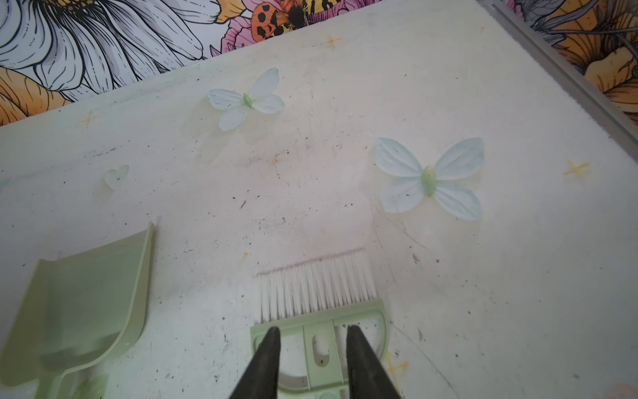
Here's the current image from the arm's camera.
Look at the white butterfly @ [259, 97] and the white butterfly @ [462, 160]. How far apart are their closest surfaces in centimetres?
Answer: 12.9 centimeters
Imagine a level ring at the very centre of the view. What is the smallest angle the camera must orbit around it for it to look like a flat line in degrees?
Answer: 62 degrees
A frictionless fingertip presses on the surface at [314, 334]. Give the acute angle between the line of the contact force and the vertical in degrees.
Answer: 1 degree
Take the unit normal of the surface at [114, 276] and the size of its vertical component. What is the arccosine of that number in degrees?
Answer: 0 degrees
